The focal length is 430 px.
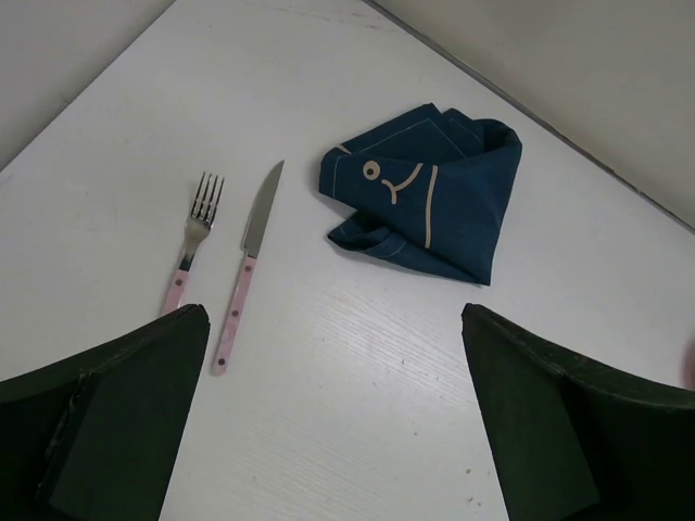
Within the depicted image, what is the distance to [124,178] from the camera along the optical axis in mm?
406

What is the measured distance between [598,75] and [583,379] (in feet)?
2.032

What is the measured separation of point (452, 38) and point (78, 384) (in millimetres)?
650

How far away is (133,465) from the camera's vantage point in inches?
3.93

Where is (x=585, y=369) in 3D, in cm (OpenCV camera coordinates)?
(4.8, 2.1, 8.7)

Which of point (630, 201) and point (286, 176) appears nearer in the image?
point (286, 176)

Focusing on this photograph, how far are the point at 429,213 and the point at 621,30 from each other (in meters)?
0.336

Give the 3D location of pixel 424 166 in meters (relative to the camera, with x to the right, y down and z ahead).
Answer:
(0.075, -0.101, 0.431)

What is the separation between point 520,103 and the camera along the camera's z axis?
0.629 m

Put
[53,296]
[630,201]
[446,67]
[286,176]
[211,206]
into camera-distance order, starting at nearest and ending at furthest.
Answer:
[53,296] < [211,206] < [286,176] < [446,67] < [630,201]

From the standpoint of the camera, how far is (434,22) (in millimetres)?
587

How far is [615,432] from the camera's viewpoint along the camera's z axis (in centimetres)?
6.5

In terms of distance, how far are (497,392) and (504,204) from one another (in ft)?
1.343

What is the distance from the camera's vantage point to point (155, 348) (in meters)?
0.111

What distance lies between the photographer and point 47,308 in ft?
1.163

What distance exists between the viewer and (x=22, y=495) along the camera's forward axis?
0.069 metres

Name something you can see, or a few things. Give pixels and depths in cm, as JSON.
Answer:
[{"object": "pink-handled fork", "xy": [193, 233], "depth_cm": 41.0}, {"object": "knife", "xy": [248, 266], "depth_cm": 41.9}, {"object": "fish drawing", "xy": [429, 195], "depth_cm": 43.9}]

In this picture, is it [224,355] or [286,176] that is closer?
[224,355]
